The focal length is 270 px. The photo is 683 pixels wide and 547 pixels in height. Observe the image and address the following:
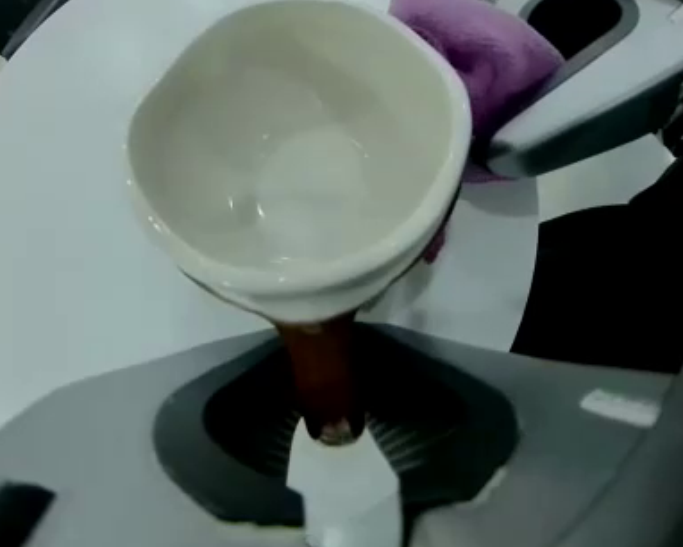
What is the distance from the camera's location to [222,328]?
0.11 meters

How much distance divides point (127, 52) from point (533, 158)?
250 mm

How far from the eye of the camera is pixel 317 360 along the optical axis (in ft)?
0.31

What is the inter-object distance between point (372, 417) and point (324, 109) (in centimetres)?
13.2

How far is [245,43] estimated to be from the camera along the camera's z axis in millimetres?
83

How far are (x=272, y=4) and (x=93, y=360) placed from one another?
189 mm

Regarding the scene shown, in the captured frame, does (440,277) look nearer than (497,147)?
No

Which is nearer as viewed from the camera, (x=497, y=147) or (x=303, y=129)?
(x=497, y=147)

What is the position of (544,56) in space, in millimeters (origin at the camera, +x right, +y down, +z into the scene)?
(72, -67, 60)

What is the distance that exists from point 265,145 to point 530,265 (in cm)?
13.3

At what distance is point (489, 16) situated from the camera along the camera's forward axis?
6.0 cm

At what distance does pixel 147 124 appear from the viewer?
0.08 metres

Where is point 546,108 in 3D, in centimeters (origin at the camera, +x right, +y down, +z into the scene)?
(6.6, -4.7, 6.3)

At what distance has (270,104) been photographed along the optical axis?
9.9cm

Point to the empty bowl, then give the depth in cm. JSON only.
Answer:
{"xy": [295, 156], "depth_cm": 10.8}

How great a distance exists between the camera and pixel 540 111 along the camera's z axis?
2.54 inches

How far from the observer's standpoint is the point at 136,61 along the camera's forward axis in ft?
0.38

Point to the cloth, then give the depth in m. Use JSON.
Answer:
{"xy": [474, 58], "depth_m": 0.067}
